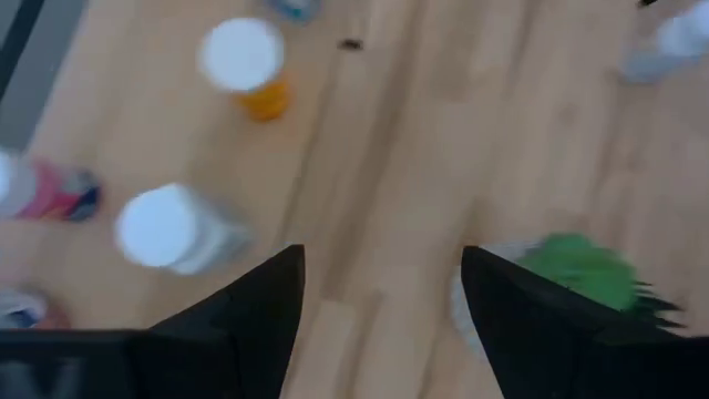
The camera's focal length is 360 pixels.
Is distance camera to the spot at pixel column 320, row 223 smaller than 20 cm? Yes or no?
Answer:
No.
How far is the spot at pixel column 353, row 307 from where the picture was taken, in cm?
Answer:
40.4 cm.
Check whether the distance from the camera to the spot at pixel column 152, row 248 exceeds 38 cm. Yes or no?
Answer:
No.
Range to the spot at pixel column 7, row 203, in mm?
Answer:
187 mm.
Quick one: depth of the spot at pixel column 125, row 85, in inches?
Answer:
10.5 in.
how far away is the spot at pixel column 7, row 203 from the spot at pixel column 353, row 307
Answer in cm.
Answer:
30.6 cm.
